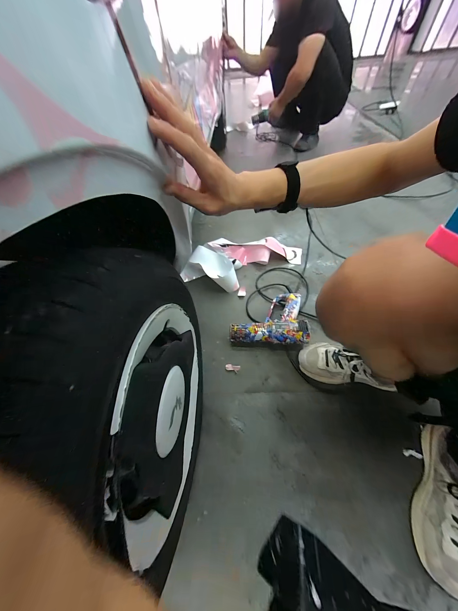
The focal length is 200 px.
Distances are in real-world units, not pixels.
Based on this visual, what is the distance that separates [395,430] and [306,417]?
19.5cm

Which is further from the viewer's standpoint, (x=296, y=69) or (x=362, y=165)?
(x=296, y=69)

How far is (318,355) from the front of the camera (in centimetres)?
54.6

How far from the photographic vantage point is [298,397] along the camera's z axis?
53.2 cm

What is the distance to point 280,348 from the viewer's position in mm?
614

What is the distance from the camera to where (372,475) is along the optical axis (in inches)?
17.06

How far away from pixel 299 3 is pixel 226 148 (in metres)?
0.70

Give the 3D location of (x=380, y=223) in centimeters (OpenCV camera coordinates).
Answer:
(60.1, -32.5, 81.1)

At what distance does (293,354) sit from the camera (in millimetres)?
596

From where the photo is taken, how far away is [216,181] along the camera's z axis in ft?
0.87

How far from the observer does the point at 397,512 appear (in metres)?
0.40

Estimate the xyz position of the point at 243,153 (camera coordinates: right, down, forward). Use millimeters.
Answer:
(96, -1036, 1390)

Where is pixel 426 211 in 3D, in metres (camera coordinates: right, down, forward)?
(0.724, -0.346, 0.750)

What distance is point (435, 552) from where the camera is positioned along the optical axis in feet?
1.11

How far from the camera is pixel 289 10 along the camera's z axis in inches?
41.57

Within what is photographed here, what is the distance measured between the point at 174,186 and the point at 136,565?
1.485 feet

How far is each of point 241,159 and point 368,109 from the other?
47.53 inches

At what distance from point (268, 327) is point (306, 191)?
0.35 metres

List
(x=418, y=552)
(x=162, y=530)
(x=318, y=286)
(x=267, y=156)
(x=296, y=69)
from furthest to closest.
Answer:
1. (x=267, y=156)
2. (x=296, y=69)
3. (x=318, y=286)
4. (x=418, y=552)
5. (x=162, y=530)

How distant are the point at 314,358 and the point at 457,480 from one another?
298 mm

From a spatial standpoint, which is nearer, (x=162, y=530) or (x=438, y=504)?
(x=162, y=530)

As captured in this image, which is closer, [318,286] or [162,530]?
[162,530]

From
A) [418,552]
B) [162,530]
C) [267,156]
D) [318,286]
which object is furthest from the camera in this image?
[267,156]
